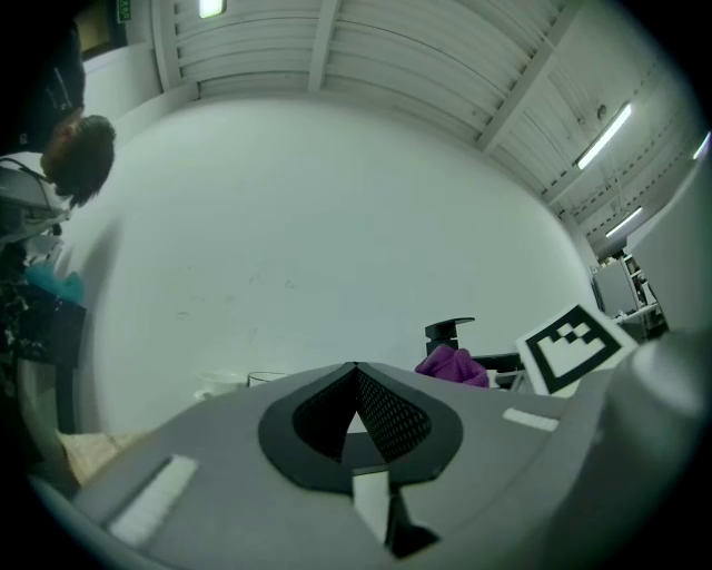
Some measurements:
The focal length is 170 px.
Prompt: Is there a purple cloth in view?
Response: Yes, a crumpled purple cloth is on the right of the gripper.

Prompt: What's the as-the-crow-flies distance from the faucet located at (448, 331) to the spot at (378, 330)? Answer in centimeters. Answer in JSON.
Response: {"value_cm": 12.3}

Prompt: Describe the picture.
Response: A fisheye view from a grey and black gripper shows a pale wall, a black faucet, a purple cloth, a black-and-white marker and a person at the left edge under a beamed ceiling.

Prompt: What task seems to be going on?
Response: It may be a cleaning or tidying task around a sink, though the exact step isn't clear.

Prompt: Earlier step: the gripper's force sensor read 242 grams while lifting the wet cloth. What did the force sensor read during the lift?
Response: The force sensor read 242 grams.

